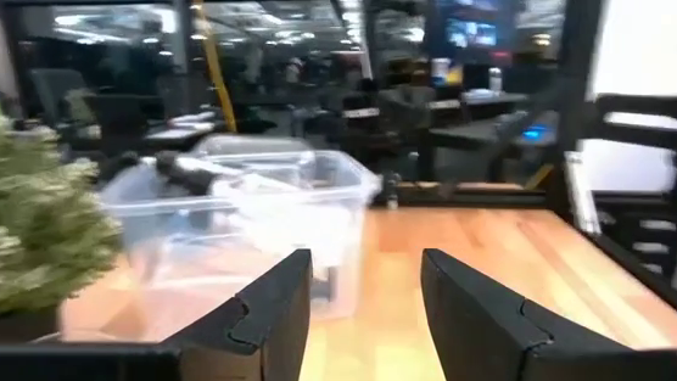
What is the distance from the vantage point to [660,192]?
782mm

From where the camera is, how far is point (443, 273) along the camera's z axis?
0.089 m

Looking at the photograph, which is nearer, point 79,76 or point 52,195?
point 52,195

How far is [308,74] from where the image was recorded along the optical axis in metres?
3.070

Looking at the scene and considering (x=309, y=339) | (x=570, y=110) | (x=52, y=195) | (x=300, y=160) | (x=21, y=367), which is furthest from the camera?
(x=570, y=110)

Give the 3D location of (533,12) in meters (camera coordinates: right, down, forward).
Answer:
(0.960, -0.873, 1.956)

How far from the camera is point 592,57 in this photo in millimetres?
659

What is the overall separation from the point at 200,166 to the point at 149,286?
0.134 m

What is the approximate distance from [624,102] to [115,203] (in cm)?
96.6

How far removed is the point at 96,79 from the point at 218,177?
3.452 meters

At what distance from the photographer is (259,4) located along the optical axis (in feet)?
9.669

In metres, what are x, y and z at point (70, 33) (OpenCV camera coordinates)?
(-2.133, -1.246, 3.098)

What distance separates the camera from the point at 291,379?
79 mm

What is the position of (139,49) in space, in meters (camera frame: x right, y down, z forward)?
(-1.601, -1.134, 3.150)

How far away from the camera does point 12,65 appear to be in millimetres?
3124

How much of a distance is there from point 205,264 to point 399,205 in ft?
1.526

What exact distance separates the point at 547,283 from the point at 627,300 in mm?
84

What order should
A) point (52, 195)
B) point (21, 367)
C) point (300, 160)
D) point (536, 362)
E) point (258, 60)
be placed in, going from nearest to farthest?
point (21, 367) < point (536, 362) < point (52, 195) < point (300, 160) < point (258, 60)

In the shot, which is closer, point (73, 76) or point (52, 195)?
point (52, 195)

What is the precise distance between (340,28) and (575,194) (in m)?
2.597

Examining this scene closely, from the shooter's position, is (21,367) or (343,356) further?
(343,356)

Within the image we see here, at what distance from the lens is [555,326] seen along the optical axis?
6.4cm

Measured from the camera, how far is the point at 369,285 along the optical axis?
48.6 centimetres
